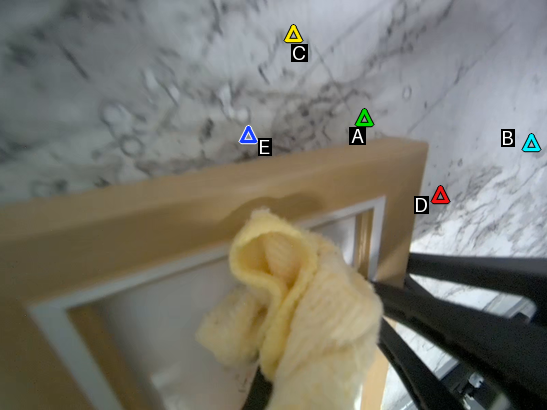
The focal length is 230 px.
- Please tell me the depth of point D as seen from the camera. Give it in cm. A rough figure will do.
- 13 centimetres
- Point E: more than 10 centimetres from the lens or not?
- nope
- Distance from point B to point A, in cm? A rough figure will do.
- 16 centimetres
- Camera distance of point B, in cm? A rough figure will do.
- 15 centimetres
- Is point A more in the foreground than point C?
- nope
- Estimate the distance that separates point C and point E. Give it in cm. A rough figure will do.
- 3 centimetres
